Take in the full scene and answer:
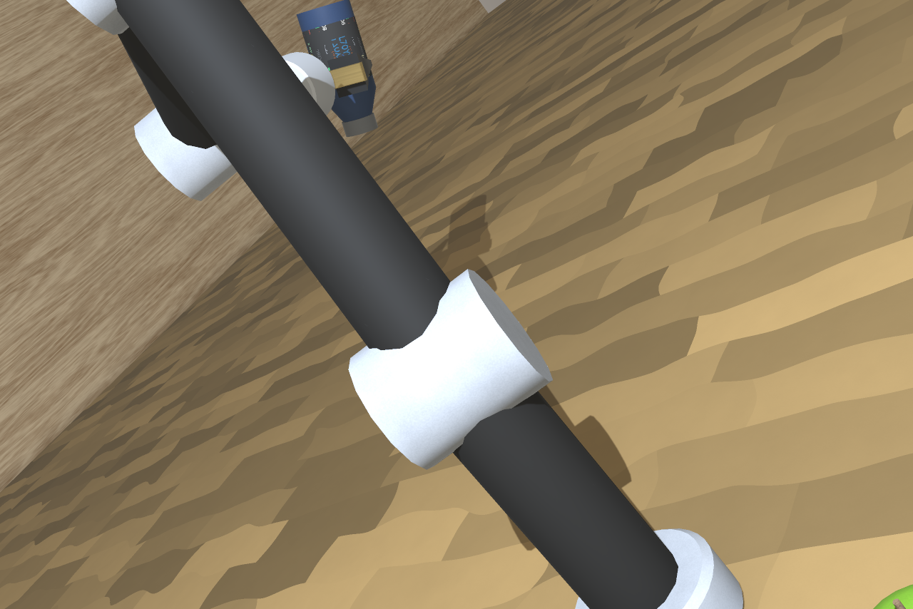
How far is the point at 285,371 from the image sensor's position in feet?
5.19

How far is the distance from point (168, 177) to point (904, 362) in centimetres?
46.1

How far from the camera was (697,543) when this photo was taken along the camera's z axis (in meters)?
0.49

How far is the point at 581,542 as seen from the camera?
1.511 ft

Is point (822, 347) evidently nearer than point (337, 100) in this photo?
Yes

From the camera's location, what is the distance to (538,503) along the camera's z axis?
454 mm

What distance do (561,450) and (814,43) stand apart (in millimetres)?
857

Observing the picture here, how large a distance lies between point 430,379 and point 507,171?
4.230 ft

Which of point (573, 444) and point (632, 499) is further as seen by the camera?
point (632, 499)

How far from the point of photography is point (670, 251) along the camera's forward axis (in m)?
0.92

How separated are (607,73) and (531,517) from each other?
4.778 feet

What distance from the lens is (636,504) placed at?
2.044 ft

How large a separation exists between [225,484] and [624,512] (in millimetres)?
914

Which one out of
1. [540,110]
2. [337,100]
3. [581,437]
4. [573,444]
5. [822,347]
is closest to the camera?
[573,444]

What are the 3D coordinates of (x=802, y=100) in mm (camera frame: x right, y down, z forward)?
(359, -212, 1009)

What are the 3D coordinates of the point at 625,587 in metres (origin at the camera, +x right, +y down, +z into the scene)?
(0.082, 0.137, 0.469)

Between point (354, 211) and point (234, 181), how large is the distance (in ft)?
10.92

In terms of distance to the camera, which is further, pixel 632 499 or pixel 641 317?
pixel 641 317

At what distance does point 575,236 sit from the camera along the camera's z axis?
1147 millimetres

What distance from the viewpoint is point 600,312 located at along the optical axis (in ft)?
2.99

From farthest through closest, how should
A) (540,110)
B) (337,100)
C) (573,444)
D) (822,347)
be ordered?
(540,110) > (337,100) > (822,347) > (573,444)

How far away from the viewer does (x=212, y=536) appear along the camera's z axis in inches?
45.10

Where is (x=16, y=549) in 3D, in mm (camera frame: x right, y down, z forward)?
(-855, 476, 1889)
